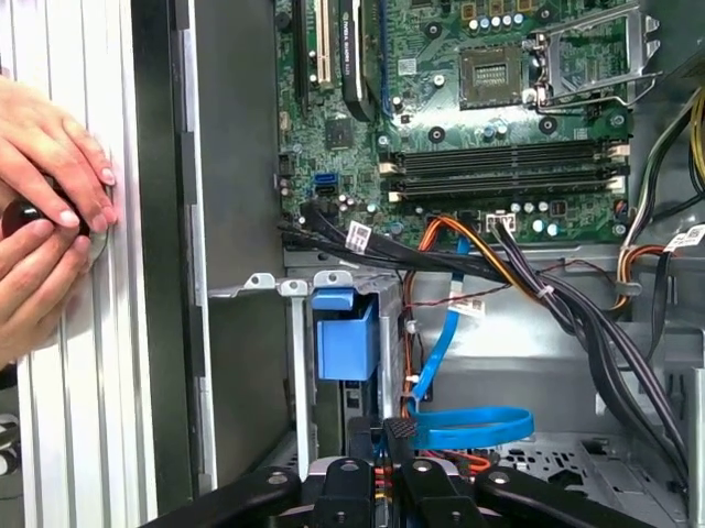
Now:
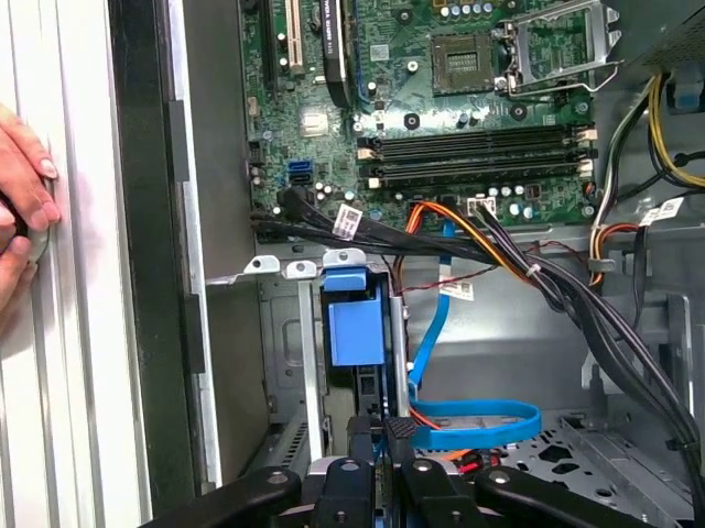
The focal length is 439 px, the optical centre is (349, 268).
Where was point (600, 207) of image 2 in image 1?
[632, 226]
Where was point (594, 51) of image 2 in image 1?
[631, 61]
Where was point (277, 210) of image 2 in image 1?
[302, 220]
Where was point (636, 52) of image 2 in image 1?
[674, 63]
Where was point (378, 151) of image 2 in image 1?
[400, 165]
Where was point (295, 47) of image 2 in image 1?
[324, 64]
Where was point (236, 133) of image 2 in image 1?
[268, 146]
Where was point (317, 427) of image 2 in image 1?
[306, 434]
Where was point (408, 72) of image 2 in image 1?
[434, 85]
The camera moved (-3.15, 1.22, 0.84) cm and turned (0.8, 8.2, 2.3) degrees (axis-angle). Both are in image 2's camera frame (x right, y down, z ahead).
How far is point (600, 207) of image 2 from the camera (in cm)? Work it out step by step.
Match in image 1: (632, 226)
Lens distortion: small
With the camera's turn undone = (632, 226) rotated by (-0.8, -8.2, -2.3) degrees = (548, 226)
Shift in x = 548 - 600 = -52 px
Pixels from centre = 548 - 349 = 199 px
Depth = (focal length × move right - pixels from centre × move ahead) / shift = (439 × (-3.15) - 199 × 0.84) / (-52) = (-1382.85 - 167.16) / (-52) = -1550.01 / (-52) = 29.8 cm
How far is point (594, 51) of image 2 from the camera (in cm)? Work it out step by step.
Match in image 1: (631, 61)
Lens distortion: small
With the camera's turn undone = (631, 61) rotated by (-0.8, -8.2, -2.3) degrees = (540, 74)
Shift in x = 540 - 594 = -54 px
Pixels from centre = 540 - 349 = 191 px
Depth = (focal length × move right - pixels from centre × move ahead) / shift = (439 × (-3.15) - 191 × 0.84) / (-54) = (-1382.85 - 160.44) / (-54) = -1543.29 / (-54) = 28.6 cm
